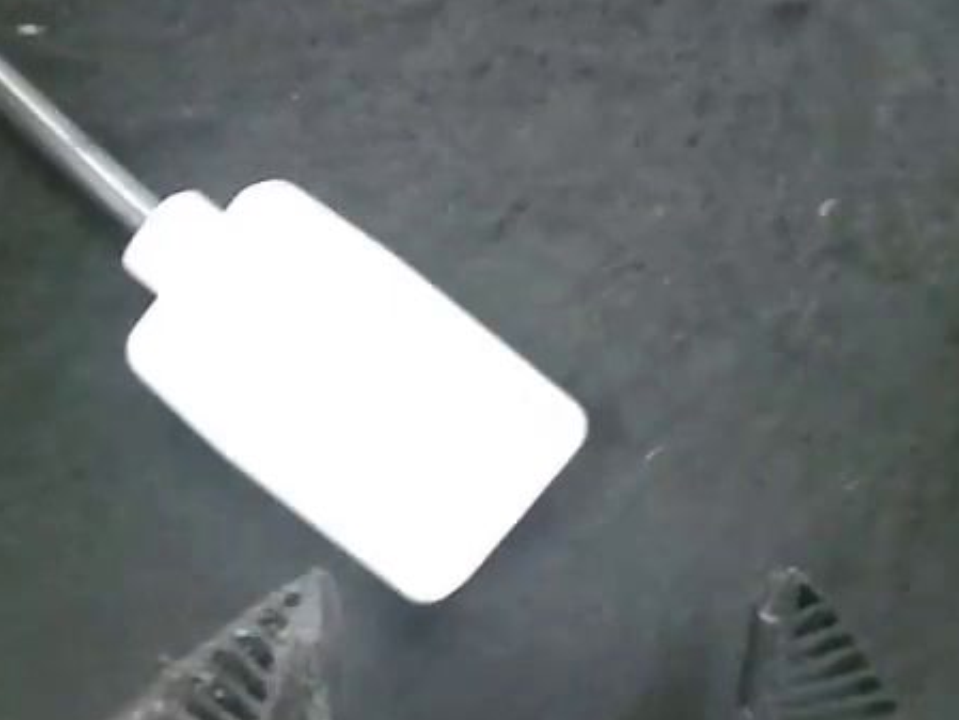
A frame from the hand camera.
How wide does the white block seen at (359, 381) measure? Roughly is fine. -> 3 cm
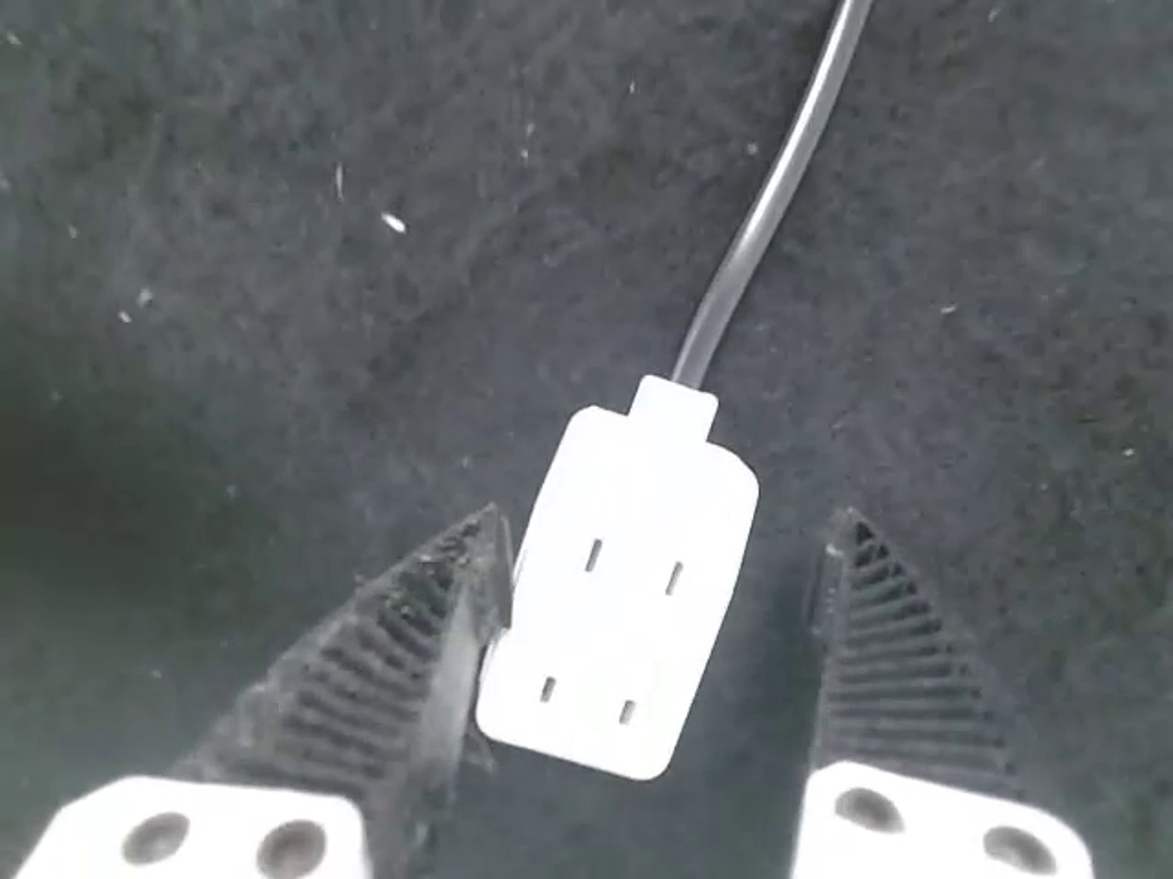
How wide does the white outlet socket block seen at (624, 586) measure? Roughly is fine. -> 3 cm
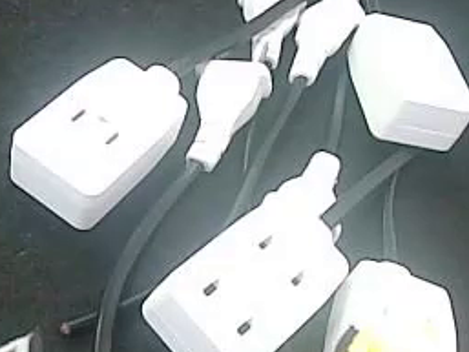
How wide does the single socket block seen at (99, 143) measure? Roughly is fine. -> 3 cm
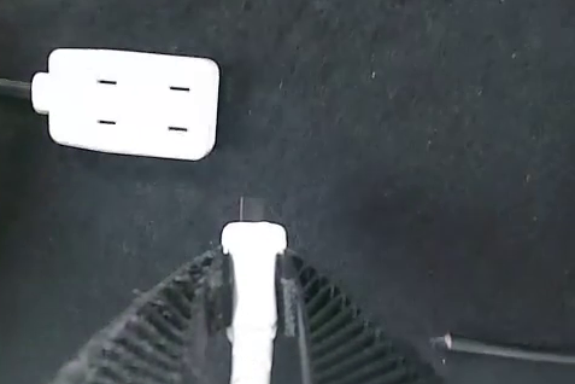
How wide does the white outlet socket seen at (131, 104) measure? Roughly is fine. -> 3 cm
